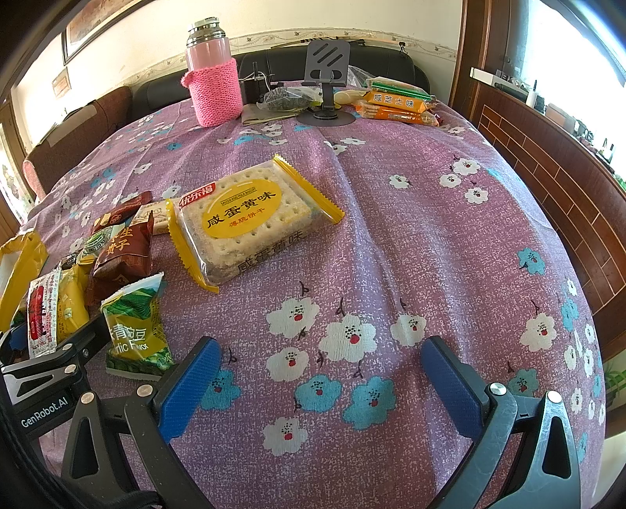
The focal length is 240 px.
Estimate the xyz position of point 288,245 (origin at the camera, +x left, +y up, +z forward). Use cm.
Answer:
(1.9, 1.5, 14.8)

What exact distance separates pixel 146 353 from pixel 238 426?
0.186 feet

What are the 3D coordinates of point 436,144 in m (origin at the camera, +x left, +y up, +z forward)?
(-0.122, 0.129, 0.204)

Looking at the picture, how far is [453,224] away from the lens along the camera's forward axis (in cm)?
15.4

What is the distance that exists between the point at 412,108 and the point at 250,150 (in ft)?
0.73

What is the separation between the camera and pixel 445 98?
107.4 cm

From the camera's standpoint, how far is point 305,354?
109 millimetres

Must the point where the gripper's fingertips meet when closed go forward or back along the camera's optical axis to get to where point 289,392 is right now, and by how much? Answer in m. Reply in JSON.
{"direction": "back", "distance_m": 0.031}

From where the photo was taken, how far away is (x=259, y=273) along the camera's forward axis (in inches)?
5.42

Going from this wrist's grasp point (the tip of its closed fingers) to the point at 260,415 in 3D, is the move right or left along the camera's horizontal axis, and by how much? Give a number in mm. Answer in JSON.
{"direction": "left", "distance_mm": 27}

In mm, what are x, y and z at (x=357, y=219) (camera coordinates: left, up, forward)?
(-24, 32, 151)

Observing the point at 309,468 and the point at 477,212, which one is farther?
the point at 477,212

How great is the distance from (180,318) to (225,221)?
63mm

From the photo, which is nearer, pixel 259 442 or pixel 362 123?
pixel 259 442

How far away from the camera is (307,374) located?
103mm

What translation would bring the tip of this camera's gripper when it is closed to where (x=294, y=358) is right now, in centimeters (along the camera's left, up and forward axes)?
(1.3, -0.6, -2.1)

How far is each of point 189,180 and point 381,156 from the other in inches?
7.51

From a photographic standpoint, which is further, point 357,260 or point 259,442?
point 357,260

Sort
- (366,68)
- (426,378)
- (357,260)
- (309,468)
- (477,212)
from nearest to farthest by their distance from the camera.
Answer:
(309,468), (426,378), (357,260), (477,212), (366,68)

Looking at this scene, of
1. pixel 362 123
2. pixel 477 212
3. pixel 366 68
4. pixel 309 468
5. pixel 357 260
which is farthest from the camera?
pixel 366 68

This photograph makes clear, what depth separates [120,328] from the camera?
3.44 inches

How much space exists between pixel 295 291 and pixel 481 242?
0.13 metres

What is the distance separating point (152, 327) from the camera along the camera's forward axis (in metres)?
0.10

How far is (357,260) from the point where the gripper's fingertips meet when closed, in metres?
0.05

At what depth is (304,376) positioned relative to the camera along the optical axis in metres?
0.10

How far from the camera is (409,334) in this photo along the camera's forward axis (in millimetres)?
114

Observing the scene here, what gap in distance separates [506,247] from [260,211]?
0.17 metres
